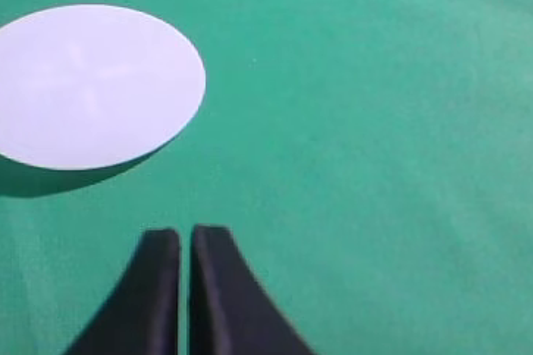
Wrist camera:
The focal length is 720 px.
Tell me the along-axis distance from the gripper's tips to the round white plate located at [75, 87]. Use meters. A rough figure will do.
Approximately 0.22 meters
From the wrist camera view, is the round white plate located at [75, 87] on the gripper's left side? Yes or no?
Yes
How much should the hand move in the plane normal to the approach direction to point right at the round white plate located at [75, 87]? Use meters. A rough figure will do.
Left 0.05 meters / down 0.05 meters
